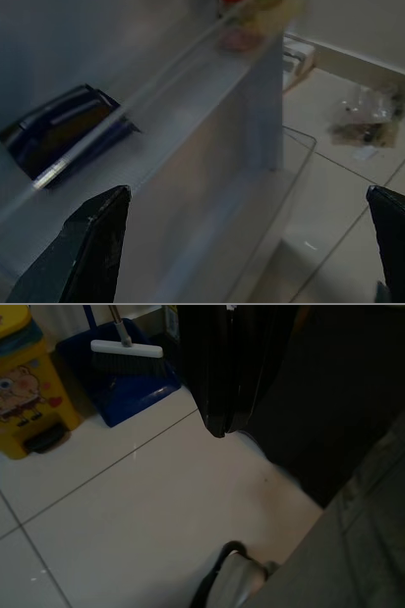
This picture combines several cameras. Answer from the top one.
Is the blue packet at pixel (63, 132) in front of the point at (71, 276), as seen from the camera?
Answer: nope
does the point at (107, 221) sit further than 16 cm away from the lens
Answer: nope
